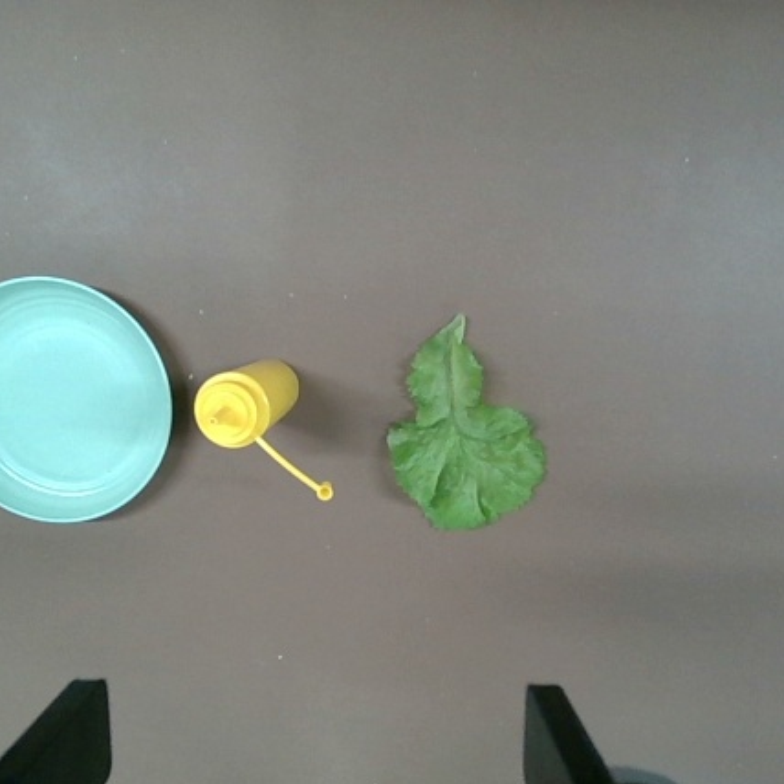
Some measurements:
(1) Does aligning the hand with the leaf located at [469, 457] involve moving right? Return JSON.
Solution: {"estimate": true}
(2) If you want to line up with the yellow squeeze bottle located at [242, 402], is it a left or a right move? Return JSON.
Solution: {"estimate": "left"}
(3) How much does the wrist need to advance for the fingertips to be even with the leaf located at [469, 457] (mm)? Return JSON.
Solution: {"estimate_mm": 408}
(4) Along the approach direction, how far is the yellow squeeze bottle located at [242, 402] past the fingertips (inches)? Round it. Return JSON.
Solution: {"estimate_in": 11}
